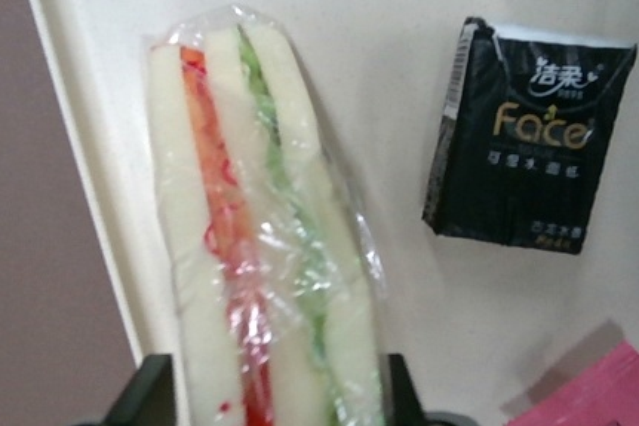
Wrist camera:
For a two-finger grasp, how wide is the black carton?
5.2 cm
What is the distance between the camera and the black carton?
17.8 cm
